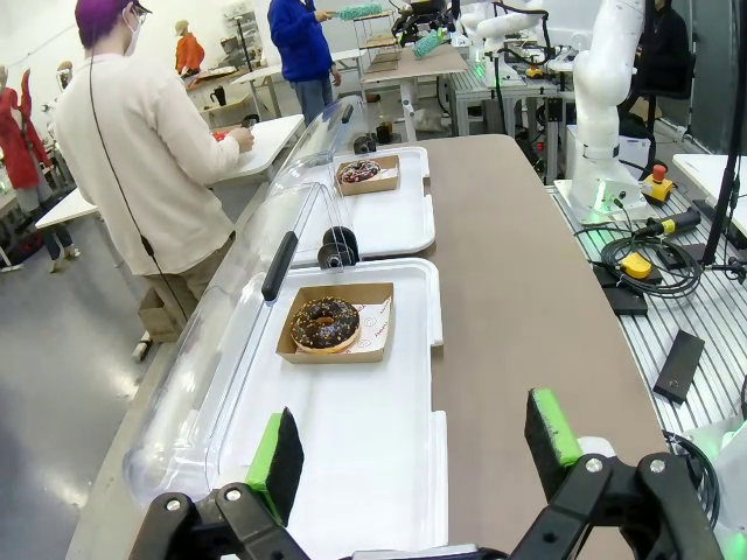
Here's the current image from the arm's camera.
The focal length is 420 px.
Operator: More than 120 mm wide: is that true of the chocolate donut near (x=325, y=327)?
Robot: no
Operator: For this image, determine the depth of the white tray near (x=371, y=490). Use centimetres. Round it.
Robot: 39 cm
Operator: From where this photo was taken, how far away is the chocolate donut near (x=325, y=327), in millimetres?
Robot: 552 mm
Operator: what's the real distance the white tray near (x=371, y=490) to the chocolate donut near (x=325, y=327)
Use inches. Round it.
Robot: 9 in
